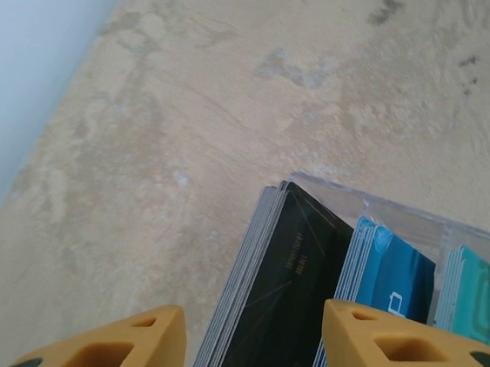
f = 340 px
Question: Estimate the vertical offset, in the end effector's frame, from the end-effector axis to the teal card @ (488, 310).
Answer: down 2.8 centimeters

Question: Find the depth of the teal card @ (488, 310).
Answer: 13.2 centimeters

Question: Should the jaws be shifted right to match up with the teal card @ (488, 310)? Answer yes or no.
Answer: yes

